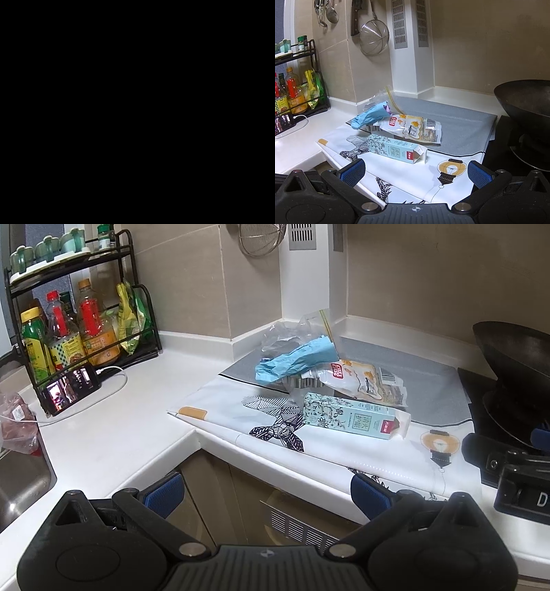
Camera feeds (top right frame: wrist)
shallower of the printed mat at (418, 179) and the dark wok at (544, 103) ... the printed mat
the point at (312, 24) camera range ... 0.742 metres
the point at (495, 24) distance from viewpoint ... 0.519 metres
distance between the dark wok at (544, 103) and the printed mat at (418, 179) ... 0.455 metres
